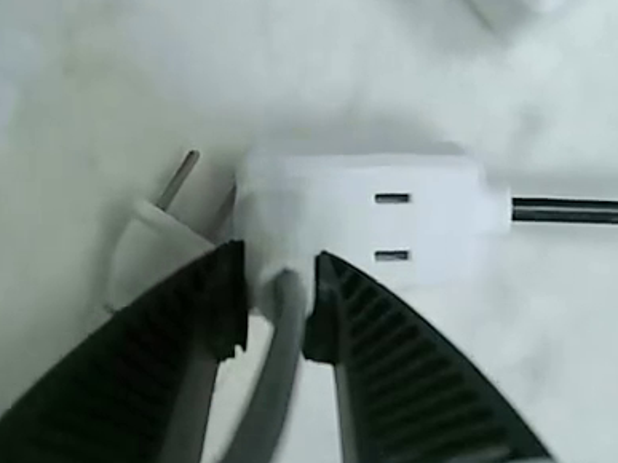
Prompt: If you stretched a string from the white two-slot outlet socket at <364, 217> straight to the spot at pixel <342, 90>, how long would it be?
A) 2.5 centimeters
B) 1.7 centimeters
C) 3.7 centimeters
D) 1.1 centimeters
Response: C

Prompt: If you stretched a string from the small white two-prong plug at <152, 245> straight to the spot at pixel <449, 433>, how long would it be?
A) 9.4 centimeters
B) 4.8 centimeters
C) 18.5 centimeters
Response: A

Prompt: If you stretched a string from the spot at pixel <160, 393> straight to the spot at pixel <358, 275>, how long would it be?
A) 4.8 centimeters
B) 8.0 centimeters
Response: A

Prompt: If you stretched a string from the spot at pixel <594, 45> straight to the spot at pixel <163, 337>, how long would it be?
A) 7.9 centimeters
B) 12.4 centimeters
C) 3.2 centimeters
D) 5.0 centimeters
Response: B

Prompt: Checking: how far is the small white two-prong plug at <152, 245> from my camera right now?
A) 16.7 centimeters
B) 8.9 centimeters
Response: A

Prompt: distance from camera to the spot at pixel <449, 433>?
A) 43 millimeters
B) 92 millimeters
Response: B

